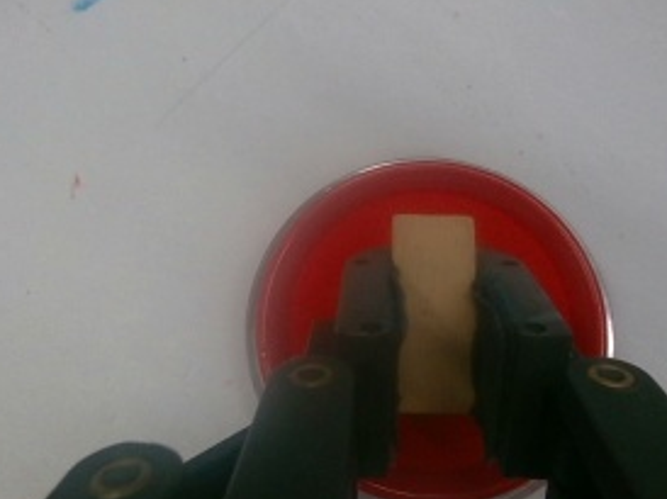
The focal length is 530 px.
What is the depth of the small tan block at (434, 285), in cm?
9.4
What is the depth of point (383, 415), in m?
0.079
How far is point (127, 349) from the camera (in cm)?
12.4
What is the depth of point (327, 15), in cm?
15.3
